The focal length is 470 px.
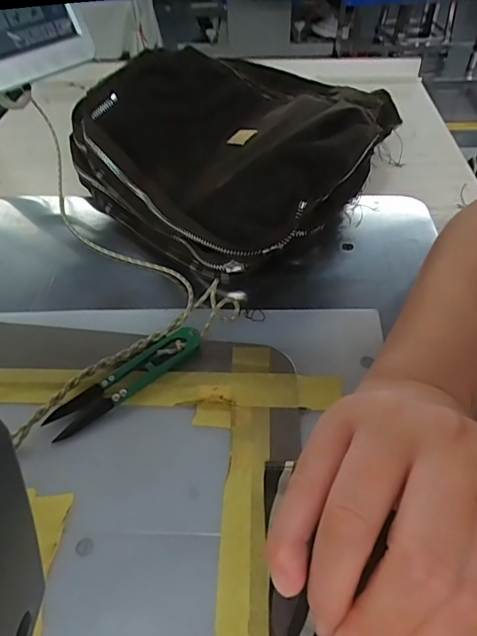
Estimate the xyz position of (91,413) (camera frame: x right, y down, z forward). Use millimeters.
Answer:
(-89, 58, 283)

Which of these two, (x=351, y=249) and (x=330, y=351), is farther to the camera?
(x=351, y=249)

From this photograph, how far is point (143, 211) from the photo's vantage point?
1.252 ft

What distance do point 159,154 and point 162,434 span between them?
0.249m

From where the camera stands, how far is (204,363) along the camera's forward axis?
1.018 ft

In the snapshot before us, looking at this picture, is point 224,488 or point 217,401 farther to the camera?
point 217,401

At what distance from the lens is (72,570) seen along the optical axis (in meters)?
0.228

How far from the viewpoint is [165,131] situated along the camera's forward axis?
42.0cm

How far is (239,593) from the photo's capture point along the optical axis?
0.219 meters

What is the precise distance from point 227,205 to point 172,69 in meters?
0.196

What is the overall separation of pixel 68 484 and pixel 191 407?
0.080 meters

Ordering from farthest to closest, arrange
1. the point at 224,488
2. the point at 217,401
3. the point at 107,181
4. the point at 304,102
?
the point at 107,181 → the point at 304,102 → the point at 217,401 → the point at 224,488

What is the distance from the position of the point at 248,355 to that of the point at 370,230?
0.552ft

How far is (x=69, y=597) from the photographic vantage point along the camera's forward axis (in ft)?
0.721

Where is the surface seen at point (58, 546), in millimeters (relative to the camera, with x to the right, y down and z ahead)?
(-90, 114, 235)

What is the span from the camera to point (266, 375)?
29.9 cm

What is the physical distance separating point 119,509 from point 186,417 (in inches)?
2.44

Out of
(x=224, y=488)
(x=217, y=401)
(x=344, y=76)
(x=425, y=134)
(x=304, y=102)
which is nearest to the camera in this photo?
(x=224, y=488)

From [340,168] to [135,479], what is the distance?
224 mm

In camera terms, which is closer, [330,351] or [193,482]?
[193,482]

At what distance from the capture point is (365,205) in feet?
1.360

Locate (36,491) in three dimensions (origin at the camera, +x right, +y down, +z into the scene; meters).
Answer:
(-0.109, 0.094, 0.255)

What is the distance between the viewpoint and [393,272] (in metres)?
0.365
